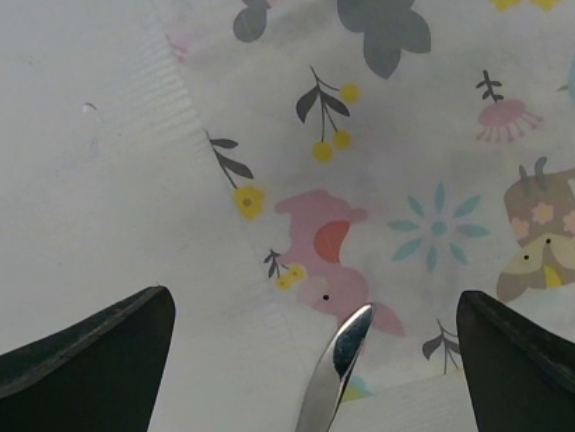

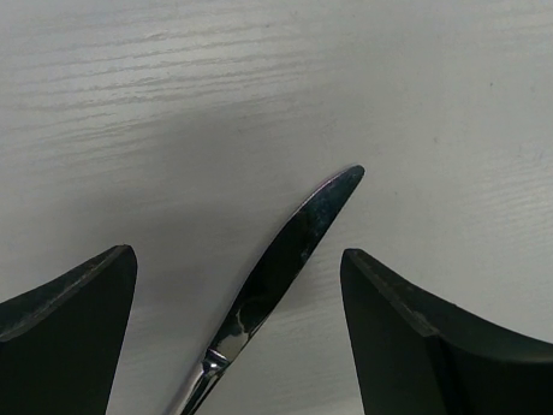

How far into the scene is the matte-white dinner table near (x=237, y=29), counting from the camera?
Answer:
16.4cm.
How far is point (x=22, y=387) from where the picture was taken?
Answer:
7.8cm.
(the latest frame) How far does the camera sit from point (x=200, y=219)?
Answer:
17.2cm.
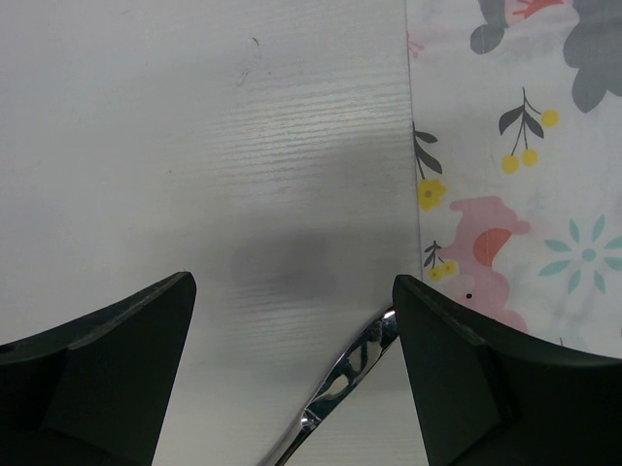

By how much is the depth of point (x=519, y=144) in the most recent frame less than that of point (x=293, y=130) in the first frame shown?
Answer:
4.9cm.
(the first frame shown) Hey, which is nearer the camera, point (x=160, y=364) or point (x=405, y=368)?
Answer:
Point (x=160, y=364).
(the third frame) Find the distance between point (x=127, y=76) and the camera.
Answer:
17.9cm.
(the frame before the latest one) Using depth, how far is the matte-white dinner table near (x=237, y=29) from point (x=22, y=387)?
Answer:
13.0cm.
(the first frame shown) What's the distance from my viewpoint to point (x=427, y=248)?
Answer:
22.5cm.
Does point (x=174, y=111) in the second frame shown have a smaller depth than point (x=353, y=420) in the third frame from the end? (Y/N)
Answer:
Y.
